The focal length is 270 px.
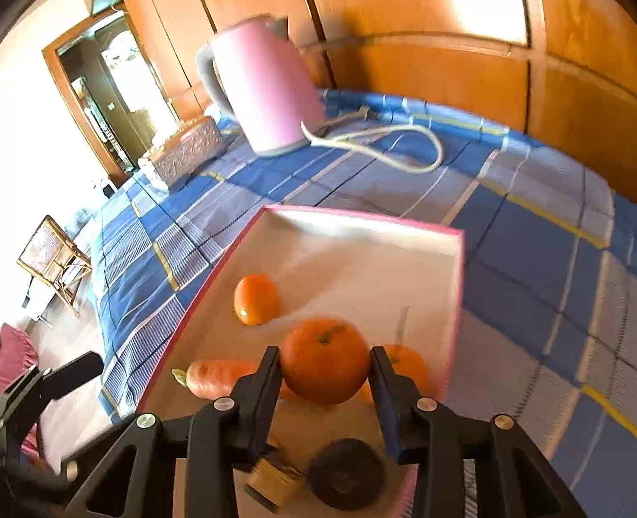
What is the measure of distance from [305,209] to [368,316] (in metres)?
0.116

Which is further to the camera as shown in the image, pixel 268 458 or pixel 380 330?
pixel 380 330

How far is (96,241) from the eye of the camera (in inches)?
19.49

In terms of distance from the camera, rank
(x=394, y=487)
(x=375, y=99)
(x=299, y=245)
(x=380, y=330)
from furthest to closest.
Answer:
(x=375, y=99) > (x=299, y=245) > (x=380, y=330) > (x=394, y=487)

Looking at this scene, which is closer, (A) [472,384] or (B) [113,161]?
(A) [472,384]

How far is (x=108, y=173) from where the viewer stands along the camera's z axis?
181.2cm

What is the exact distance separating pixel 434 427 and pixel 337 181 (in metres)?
0.297

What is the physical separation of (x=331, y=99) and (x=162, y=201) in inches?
15.65

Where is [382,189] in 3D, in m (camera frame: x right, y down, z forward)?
(0.071, -0.079, 0.289)

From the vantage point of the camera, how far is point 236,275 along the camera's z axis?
0.237 m

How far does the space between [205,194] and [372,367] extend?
0.405 metres

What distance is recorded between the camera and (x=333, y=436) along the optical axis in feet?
0.457

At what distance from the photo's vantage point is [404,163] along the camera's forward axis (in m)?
0.308

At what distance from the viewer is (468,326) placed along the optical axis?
16.8cm

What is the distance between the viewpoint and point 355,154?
352mm

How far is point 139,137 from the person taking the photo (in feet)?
10.134

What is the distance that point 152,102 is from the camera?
273.2 cm

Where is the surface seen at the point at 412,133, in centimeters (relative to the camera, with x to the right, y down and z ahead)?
(14.1, -19.3, 35.6)

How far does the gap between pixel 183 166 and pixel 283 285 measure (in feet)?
1.330

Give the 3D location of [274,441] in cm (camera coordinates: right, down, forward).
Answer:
(-2.9, 11.5, 14.0)

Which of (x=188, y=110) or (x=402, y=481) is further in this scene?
(x=188, y=110)

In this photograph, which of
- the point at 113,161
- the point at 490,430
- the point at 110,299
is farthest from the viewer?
the point at 113,161

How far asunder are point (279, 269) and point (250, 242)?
0.041m
